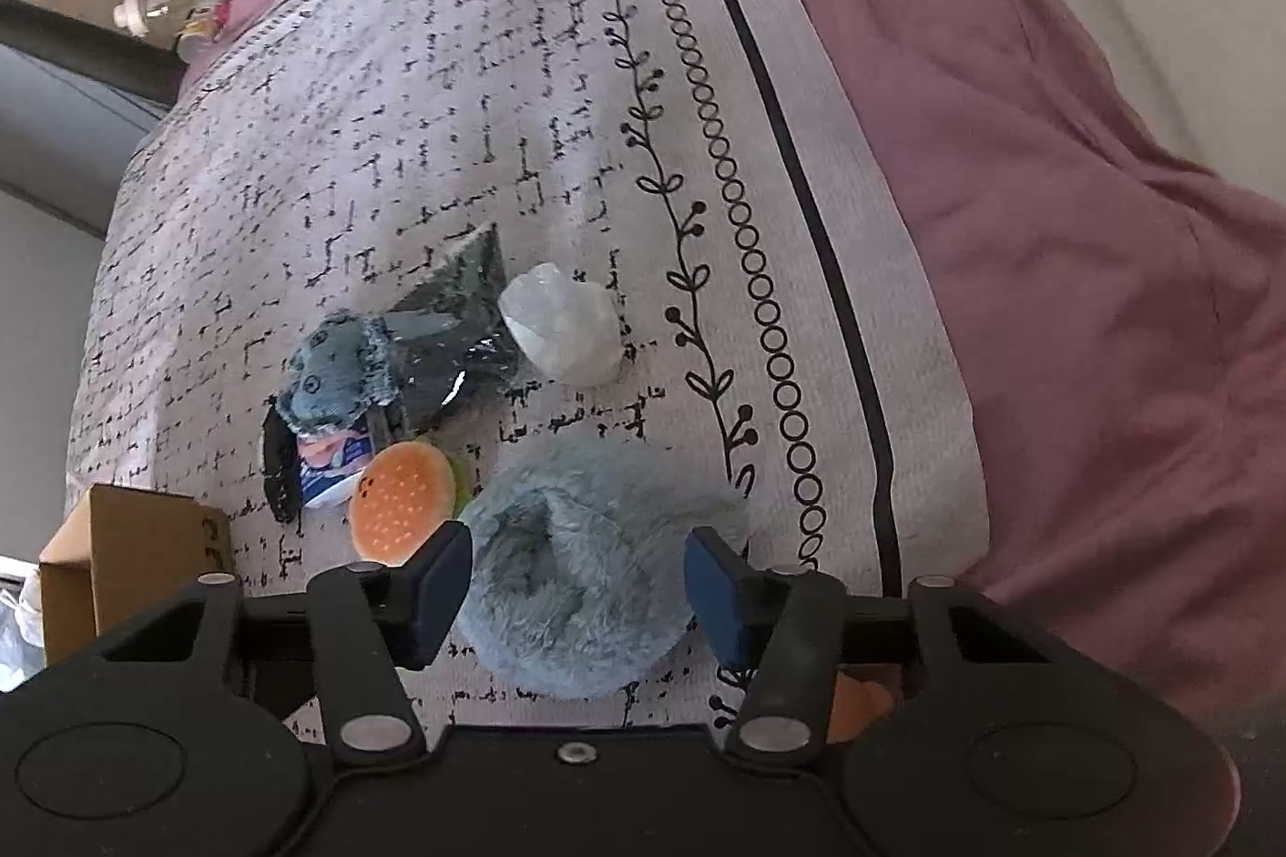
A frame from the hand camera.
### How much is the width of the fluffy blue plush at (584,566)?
Probably around 7.7 centimetres.

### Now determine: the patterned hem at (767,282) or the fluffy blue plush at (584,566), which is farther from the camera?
The patterned hem is deeper.

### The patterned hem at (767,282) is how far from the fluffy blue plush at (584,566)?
About 13.0 centimetres, straight-line.

